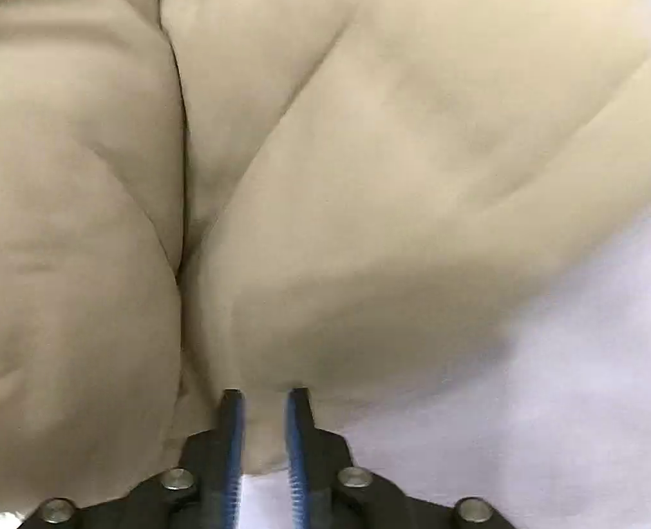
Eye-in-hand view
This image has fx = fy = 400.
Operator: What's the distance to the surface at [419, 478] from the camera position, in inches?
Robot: That's 5.5 in.
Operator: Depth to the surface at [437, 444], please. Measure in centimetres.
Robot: 13.8 cm.
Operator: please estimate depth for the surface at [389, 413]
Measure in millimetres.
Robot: Depth: 150 mm.
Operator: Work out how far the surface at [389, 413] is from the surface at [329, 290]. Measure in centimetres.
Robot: Somewhere around 7.1 cm.
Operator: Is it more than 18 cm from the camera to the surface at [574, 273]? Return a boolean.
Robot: false
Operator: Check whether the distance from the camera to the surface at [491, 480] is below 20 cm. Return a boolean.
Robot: true
